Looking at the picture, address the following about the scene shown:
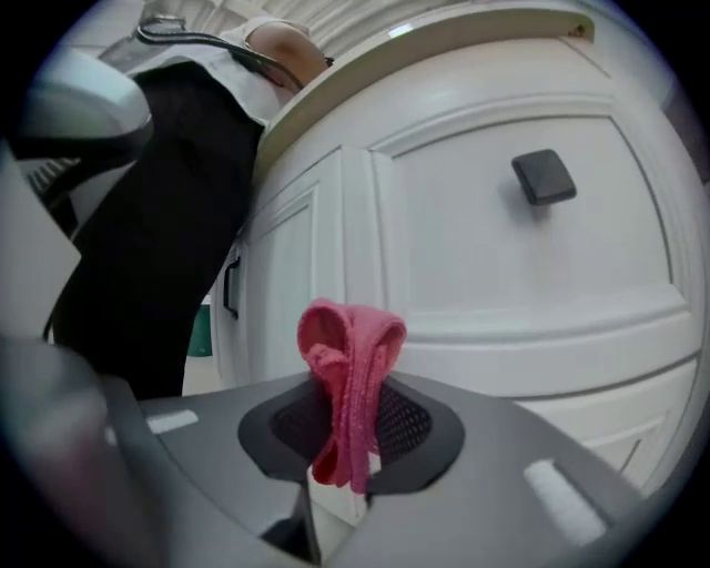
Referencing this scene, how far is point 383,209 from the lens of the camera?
117 millimetres

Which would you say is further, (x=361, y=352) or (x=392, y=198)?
(x=392, y=198)

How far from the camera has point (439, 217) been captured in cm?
9.4

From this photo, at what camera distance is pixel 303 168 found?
186 mm

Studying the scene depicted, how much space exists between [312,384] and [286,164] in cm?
28.5

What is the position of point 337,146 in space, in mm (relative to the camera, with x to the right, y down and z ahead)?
(-20, -147, 150)

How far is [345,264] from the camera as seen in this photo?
5.32 inches

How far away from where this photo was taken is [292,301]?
0.18 meters

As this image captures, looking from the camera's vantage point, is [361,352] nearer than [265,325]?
Yes

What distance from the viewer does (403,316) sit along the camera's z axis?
0.10 m

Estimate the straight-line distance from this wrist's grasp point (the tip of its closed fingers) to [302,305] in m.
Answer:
0.09

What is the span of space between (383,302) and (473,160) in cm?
11.2

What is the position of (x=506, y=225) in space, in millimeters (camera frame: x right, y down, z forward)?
(82, -32, 71)

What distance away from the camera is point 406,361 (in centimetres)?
9.9

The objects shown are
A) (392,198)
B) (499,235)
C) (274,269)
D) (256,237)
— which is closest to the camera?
(499,235)

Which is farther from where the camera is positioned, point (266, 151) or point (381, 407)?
point (266, 151)

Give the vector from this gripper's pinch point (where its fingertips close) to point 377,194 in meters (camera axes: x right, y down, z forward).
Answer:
(0.024, -0.122, 0.013)

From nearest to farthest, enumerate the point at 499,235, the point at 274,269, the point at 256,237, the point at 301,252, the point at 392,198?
the point at 499,235 < the point at 392,198 < the point at 301,252 < the point at 274,269 < the point at 256,237

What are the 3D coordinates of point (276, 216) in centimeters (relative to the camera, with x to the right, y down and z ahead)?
(-11.3, -9.5, 21.5)

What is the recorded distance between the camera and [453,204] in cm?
8.9

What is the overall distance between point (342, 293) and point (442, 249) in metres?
0.08

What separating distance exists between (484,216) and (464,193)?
19 mm

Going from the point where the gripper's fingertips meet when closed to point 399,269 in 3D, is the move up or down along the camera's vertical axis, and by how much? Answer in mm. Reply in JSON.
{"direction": "up", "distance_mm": 63}

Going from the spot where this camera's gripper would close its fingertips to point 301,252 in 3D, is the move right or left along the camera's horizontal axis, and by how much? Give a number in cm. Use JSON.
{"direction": "left", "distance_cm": 5.3}

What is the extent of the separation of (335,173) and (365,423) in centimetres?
20.3

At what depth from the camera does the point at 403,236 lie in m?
0.11

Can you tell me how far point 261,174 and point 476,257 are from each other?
0.38m
